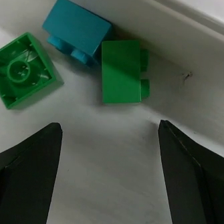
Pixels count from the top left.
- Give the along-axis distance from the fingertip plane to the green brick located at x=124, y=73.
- ~1.1 centimeters
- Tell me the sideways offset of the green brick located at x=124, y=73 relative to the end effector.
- Right by 0.8 centimeters
